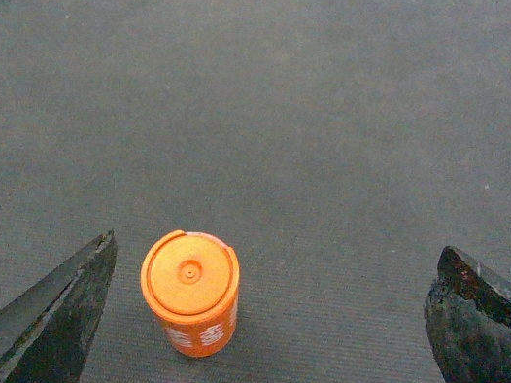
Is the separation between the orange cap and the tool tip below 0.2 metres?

Yes

